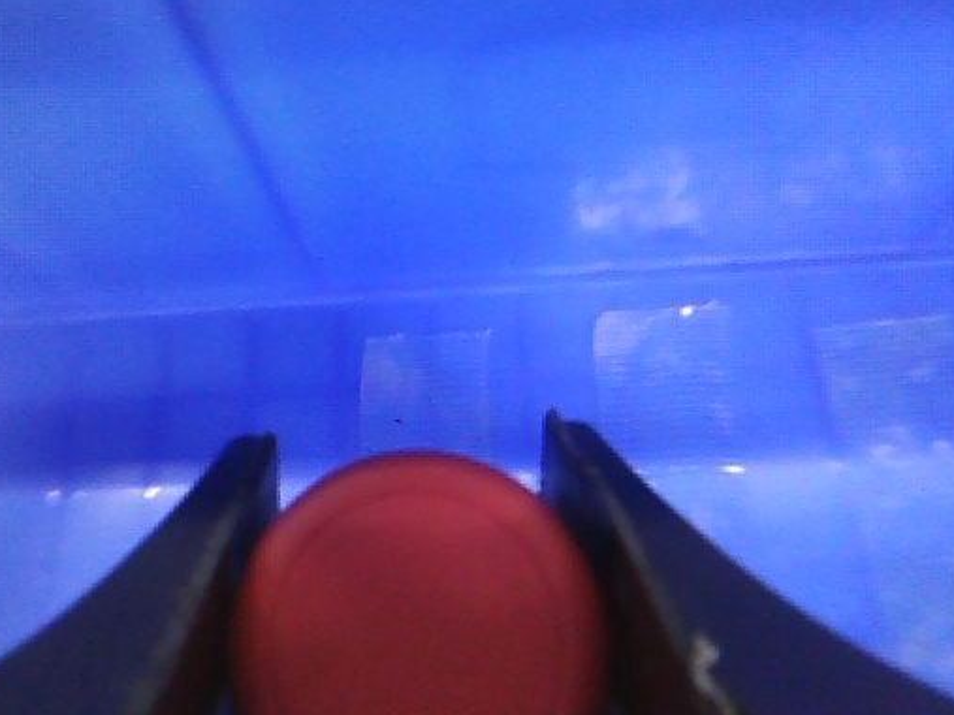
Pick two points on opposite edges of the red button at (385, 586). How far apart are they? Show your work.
Real size ≈ 3.4 cm
Edge pixels: (245, 586), (595, 586)
Apparent size = 595 − 245 = 350 px
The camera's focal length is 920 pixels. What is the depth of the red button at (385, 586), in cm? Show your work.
Distance from the camera = focal length × real size / apparent size = 920 × 3.4 / 350 = 8.9 cm
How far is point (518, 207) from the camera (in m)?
0.180
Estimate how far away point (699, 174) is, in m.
0.170
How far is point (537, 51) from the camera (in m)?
0.138
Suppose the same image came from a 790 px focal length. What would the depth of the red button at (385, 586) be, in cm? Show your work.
Distance from the camera = focal length × real size / apparent size = 790 × 3.4 / 350 = 7.7 cm
